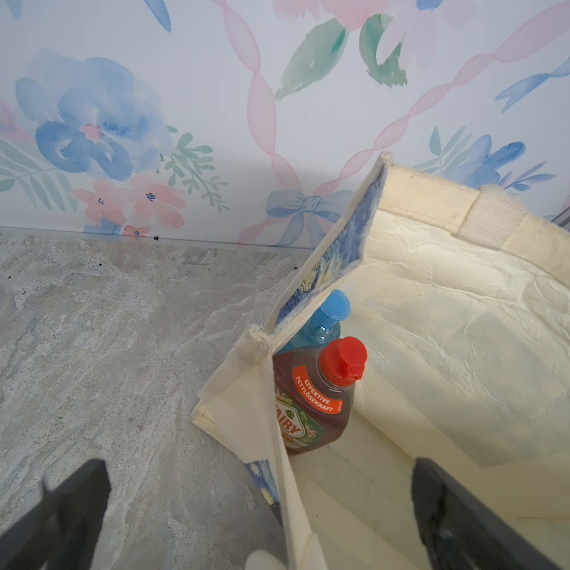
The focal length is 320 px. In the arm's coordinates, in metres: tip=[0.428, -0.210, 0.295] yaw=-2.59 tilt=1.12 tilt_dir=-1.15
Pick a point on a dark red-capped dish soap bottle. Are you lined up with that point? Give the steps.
Dark red-capped dish soap bottle: at (320, 395)
Spot straight below the gripper: (189, 521)
Error right in the picture ≈ 0.076 m
Error up in the picture ≈ 0.067 m
Picture right, in the arm's axes = (cos(yaw), sin(yaw)) = (cos(-2.59), sin(-2.59)) = (-0.852, -0.524)
Picture up, in the arm's axes = (-sin(yaw), cos(yaw)) = (0.524, -0.852)
Move = error right × picture right + error up × picture up = 0.076 × (-0.852, -0.524) + 0.067 × (0.524, -0.852) = (-0.030, -0.097) m
Goal = tip + move = (0.428, -0.210) + (-0.030, -0.097) = (0.398, -0.307) m
Length of the move = √((-0.030)² + (-0.097)²) = 0.102 m
Lined up (within 0.02 m)? 0.102 ≥ 0.02, so no
